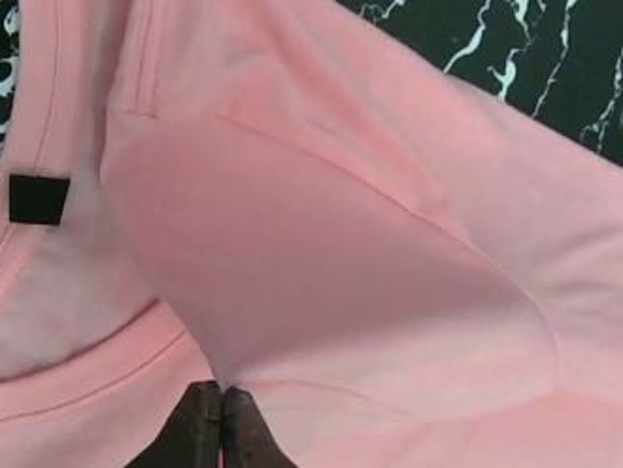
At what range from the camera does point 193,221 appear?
23.4 cm

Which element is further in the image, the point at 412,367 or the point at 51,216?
the point at 412,367

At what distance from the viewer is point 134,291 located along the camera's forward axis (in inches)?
10.40

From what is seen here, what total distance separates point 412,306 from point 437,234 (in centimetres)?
3.4

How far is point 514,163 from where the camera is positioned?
33.4 centimetres

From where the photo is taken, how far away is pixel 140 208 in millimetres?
228

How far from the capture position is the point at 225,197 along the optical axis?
0.241 metres

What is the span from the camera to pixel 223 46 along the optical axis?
23.8cm

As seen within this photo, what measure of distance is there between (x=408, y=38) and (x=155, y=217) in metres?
0.147

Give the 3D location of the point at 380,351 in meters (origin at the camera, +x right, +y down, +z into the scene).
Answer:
(0.025, 0.043, 0.269)

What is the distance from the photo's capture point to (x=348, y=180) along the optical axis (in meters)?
0.271

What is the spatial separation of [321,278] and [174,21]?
9.6 cm

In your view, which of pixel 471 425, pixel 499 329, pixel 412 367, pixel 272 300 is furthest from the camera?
pixel 471 425

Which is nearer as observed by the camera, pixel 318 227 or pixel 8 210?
pixel 8 210

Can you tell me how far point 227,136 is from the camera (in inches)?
9.57

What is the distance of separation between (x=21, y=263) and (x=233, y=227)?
0.073 metres

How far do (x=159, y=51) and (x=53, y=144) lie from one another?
0.162 ft

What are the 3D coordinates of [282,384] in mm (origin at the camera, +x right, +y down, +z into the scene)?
(-10, 53, 255)

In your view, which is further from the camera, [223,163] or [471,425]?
[471,425]

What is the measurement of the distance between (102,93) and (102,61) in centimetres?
1.0

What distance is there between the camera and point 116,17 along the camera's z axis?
24.0 cm

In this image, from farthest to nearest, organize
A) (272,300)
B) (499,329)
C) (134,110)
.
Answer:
(499,329)
(272,300)
(134,110)

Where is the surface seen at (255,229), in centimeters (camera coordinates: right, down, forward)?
(-1.9, -0.1, 24.6)
